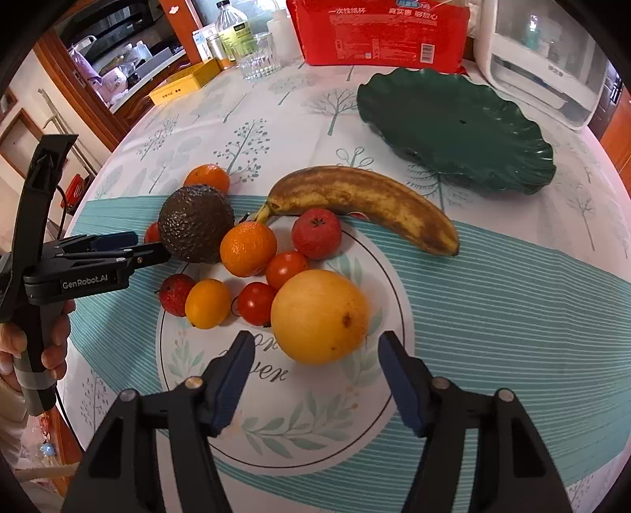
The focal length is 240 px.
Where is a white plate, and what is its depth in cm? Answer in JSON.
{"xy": [301, 419], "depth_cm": 13.5}
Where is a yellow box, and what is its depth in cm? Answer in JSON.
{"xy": [178, 88], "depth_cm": 37.8}
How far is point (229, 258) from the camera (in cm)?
15.1
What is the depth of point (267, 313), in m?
0.147
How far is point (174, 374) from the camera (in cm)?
15.8
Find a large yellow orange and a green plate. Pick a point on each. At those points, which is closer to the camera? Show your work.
Large yellow orange: at (320, 314), depth ≈ 11.2 cm
Green plate: at (445, 123), depth ≈ 20.1 cm
Comparison: 11.2 < 20.1
Closer to the camera: large yellow orange
